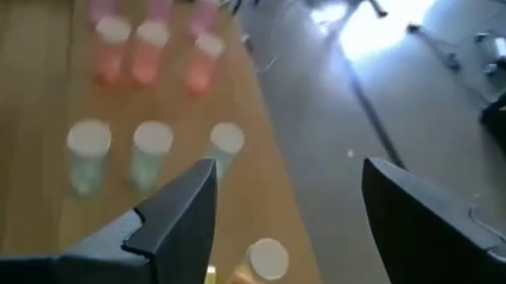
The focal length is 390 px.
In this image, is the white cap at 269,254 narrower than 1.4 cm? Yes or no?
no

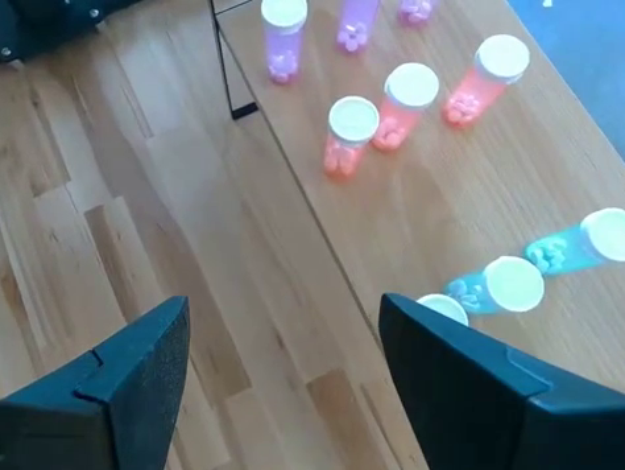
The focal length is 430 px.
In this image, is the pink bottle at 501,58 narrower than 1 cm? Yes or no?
no

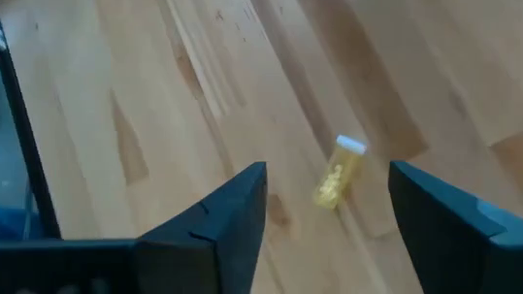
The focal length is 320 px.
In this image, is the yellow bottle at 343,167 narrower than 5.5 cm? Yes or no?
yes

